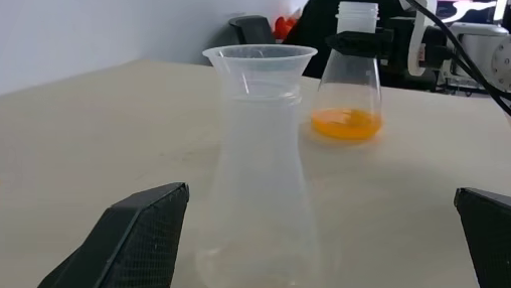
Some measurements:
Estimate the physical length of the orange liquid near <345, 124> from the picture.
8.2 centimetres.
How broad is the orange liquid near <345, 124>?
3.6 centimetres.
